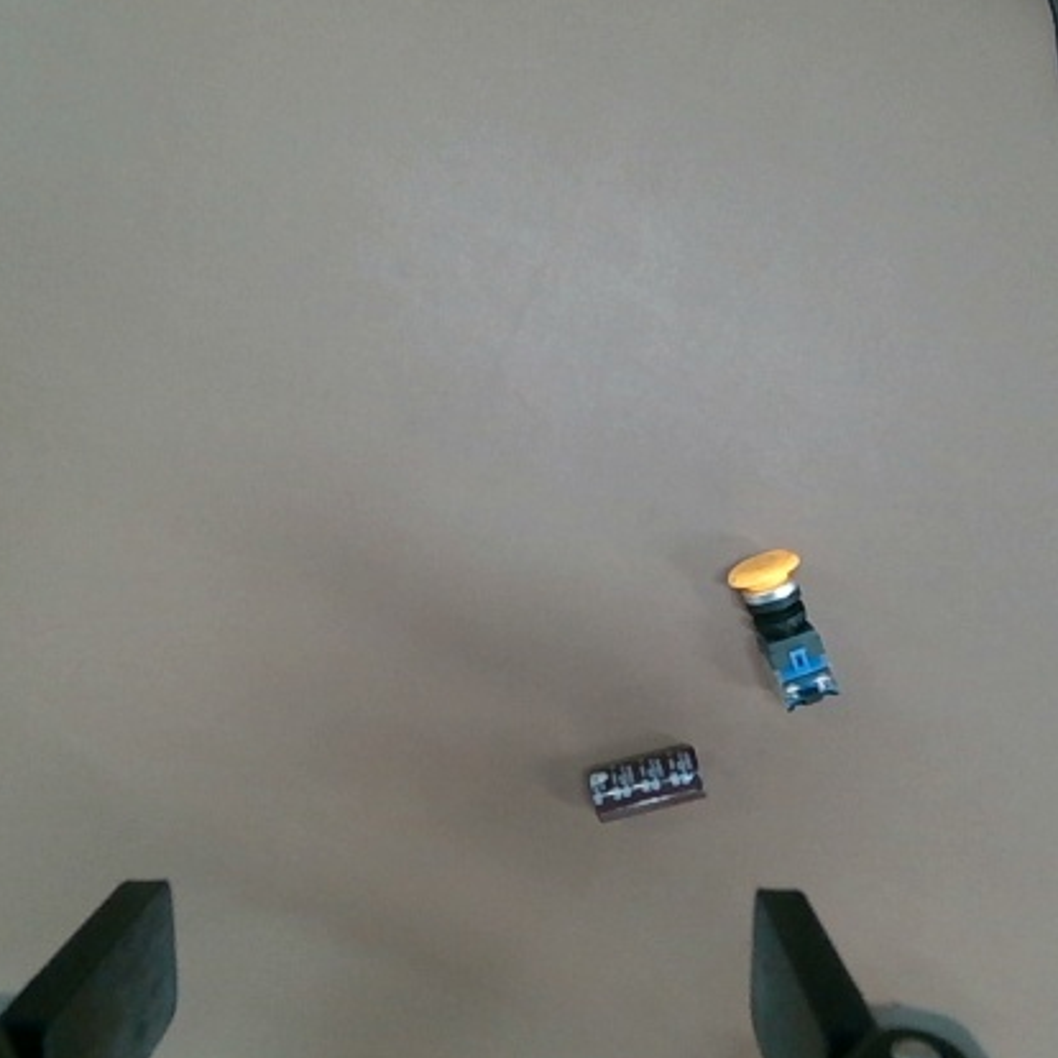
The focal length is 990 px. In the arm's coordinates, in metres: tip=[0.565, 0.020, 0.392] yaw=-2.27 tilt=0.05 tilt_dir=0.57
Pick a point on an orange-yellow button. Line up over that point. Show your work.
Orange-yellow button: pixel (785, 624)
Where the gripper would land: (549, 589)
Offset right in the picture ≈ 0.125 m
Offset up in the picture ≈ -0.015 m
Picture right, in the arm's axes = (cos(yaw), sin(yaw)) = (cos(-2.27), sin(-2.27)) = (-0.644, -0.765)
Picture up, in the arm's axes = (-sin(yaw), cos(yaw)) = (0.765, -0.644)
Move = offset right · picture right + offset up · picture up = 0.125 · (-0.644, -0.765) + (-0.015) · (0.765, -0.644) = (-0.092, -0.086) m
New position = tip + move = (0.565, 0.020) + (-0.092, -0.086) = (0.473, -0.066) m
Length of the move = √((-0.092)² + (-0.086)²) = 0.126 m
Lined up before moving (within 0.02 m)? 0.126 ≥ 0.02, so no
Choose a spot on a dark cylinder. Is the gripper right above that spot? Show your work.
Dark cylinder: pixel (647, 783)
Where the gripper would land: (549, 589)
Offset right in the picture ≈ 0.053 m
Offset up in the picture ≈ -0.104 m
Picture right, in the arm's axes = (cos(yaw), sin(yaw)) = (cos(-2.27), sin(-2.27)) = (-0.644, -0.765)
Picture up, in the arm's axes = (-sin(yaw), cos(yaw)) = (0.765, -0.644)
Move = offset right · picture right + offset up · picture up = 0.053 · (-0.644, -0.765) + (-0.104) · (0.765, -0.644) = (-0.114, 0.026) m
New position = tip + move = (0.565, 0.020) + (-0.114, 0.026) = (0.451, 0.046) m
Length of the move = √((-0.114)² + 0.026²) = 0.117 m
Lined up (within 0.02 m)? 0.117 ≥ 0.02, so no
